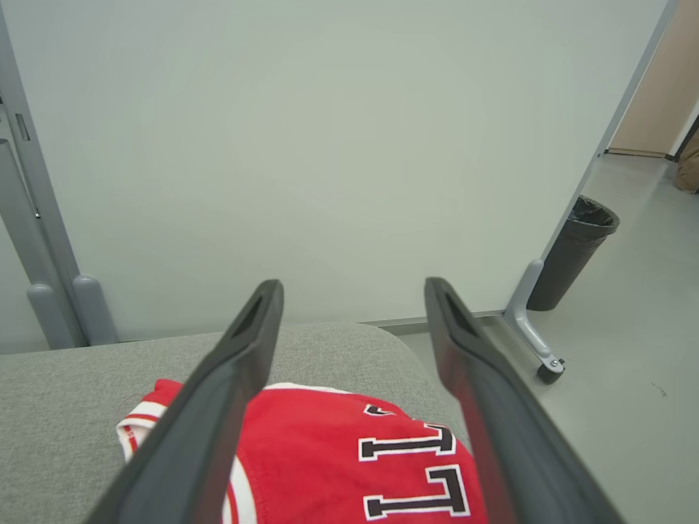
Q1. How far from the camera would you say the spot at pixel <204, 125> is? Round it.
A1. 19 in

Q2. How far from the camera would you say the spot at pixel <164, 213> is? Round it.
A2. 21 in

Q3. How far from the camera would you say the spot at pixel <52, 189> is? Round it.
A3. 19 in

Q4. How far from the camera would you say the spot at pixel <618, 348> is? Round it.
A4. 39 in

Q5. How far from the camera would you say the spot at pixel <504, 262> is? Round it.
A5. 31 in

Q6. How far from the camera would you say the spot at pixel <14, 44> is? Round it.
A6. 15 in

